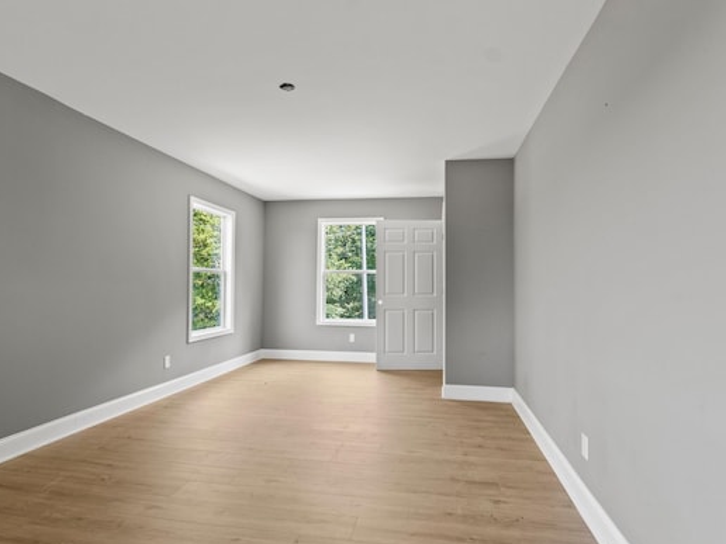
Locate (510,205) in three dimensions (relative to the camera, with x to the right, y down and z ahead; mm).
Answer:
(1475, -660, 4515)

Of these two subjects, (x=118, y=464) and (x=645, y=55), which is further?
(x=118, y=464)

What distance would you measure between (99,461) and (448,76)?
130 inches

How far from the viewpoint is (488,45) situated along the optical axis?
247cm

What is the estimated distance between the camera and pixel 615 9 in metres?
1.95

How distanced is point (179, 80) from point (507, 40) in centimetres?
201

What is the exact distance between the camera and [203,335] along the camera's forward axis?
5.28 m

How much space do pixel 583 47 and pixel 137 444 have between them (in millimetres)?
3777

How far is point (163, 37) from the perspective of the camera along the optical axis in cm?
240

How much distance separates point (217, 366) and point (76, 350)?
2.17 m

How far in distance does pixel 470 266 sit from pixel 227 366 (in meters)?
3.35

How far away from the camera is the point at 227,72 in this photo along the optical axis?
279 cm

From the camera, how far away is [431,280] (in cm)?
610

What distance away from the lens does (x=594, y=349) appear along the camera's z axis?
2143 millimetres

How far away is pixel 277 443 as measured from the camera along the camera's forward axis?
10.6 feet

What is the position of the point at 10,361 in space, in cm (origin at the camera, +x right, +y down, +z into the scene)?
(-231, 59, 295)

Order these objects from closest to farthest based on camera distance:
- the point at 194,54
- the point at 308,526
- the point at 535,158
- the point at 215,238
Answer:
the point at 308,526 → the point at 194,54 → the point at 535,158 → the point at 215,238

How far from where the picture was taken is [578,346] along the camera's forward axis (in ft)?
7.81

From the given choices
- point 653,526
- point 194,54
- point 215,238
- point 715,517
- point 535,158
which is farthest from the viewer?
point 215,238

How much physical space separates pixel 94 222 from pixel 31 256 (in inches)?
26.0

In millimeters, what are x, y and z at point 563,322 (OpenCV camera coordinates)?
(1201, 305, 2684)

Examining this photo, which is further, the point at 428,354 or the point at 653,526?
the point at 428,354
